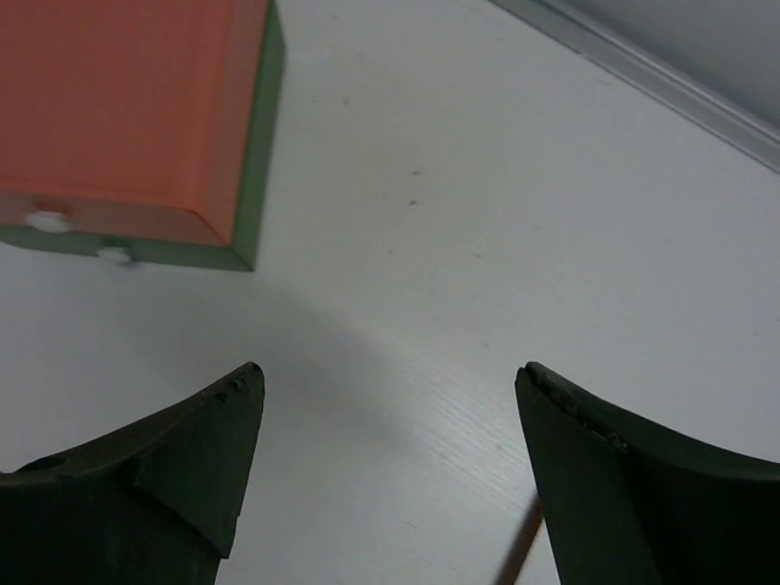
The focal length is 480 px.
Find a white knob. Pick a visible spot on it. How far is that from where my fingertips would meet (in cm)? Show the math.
Where the fingertips would meet: at (389, 371), depth ~ 14.9 cm
White knob: at (50, 222), depth ~ 26.0 cm
Ahead = object depth - fingertip depth = 26.0 - 14.9 = 11.1 cm
Right of the fingertips ~ -18.7 cm
Down from the fingertips ~ -6.4 cm
Straight-line distance = sqrt(ahead**2 + right**2 + down**2) = sqrt(11.1**2 + (-18.7)**2 + (-6.4)**2) = 22.7 cm
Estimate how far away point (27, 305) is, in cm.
36.4
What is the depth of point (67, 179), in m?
0.24
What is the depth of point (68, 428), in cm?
35.1
